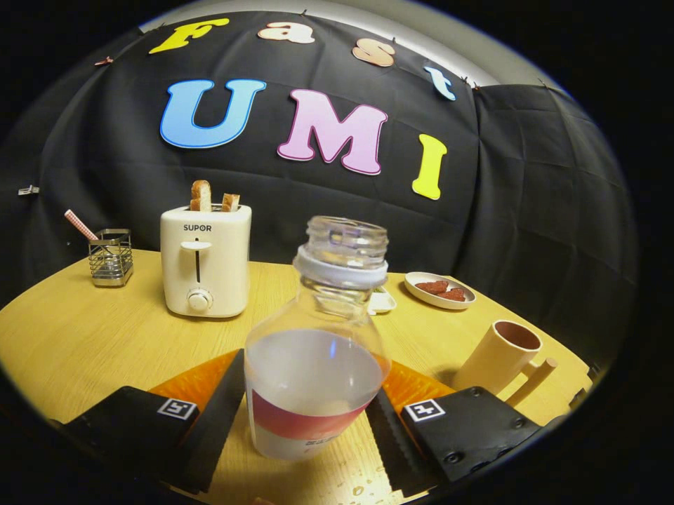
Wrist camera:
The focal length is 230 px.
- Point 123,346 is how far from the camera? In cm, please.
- Its depth is about 14.5 centimetres.
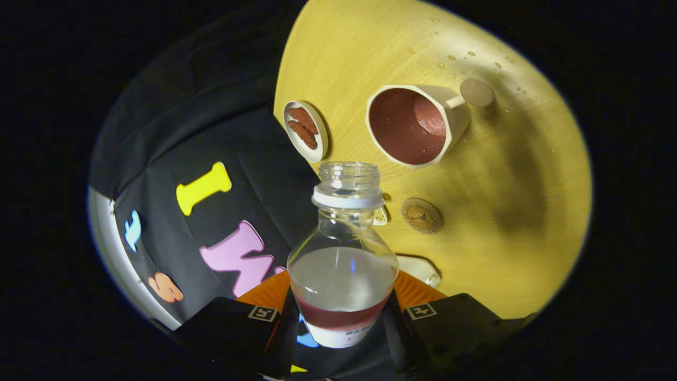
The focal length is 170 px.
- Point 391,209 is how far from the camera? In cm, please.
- Its depth is about 40.3 centimetres.
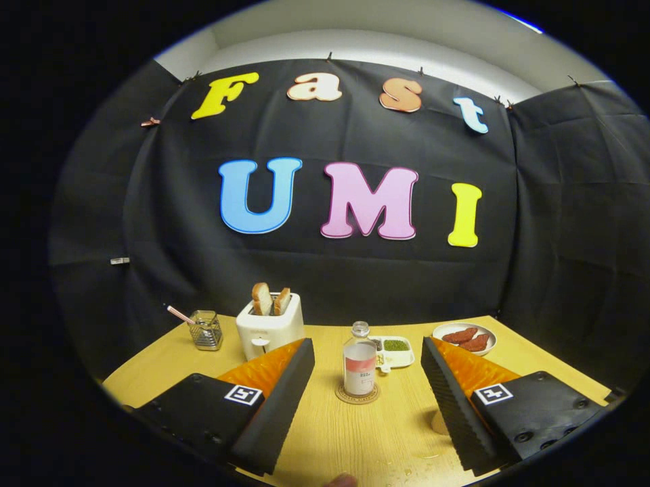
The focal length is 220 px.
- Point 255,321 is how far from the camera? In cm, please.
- Its depth is about 39.5 centimetres.
